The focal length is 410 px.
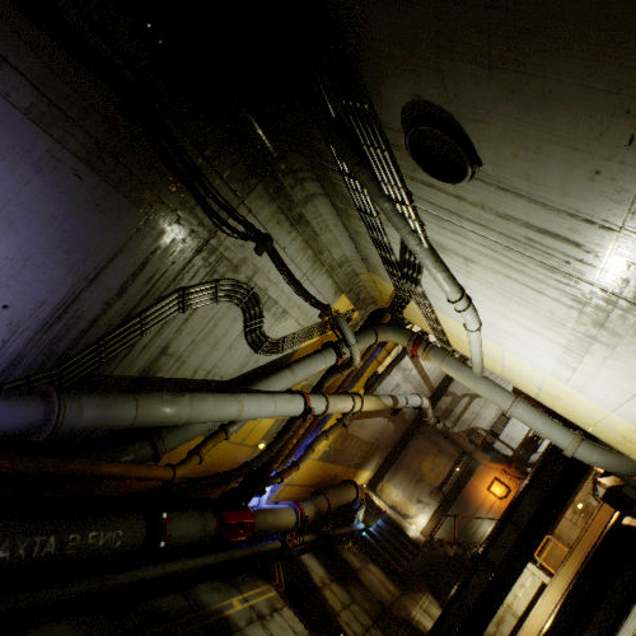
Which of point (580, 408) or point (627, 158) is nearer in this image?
point (627, 158)

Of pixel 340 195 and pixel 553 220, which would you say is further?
pixel 340 195

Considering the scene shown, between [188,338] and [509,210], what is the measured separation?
551 centimetres

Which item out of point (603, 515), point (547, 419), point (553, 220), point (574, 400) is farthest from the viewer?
point (603, 515)

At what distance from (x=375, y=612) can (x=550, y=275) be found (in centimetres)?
1182

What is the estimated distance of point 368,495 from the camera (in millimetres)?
19234

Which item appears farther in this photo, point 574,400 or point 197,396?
point 574,400

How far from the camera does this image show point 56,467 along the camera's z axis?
17.5ft

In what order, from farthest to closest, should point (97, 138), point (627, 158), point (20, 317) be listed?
point (20, 317) > point (97, 138) > point (627, 158)

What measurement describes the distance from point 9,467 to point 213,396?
2698 mm

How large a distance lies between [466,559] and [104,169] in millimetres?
18873

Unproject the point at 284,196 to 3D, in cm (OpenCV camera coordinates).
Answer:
(-56, -211, 714)

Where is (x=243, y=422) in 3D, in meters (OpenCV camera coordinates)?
(-1.51, 2.18, 8.62)

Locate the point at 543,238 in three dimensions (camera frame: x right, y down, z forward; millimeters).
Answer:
(2329, -817, 4004)

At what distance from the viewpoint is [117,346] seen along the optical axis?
6.27 m

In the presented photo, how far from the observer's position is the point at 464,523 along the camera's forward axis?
62.1ft

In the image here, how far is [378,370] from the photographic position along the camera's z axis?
1438cm

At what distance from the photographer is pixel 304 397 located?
9057mm

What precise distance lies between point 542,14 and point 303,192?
208 inches

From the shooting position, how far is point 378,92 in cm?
391

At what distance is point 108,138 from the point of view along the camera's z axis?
4860 millimetres

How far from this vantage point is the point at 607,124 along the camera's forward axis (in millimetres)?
2543

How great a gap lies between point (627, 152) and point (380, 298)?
8427 mm
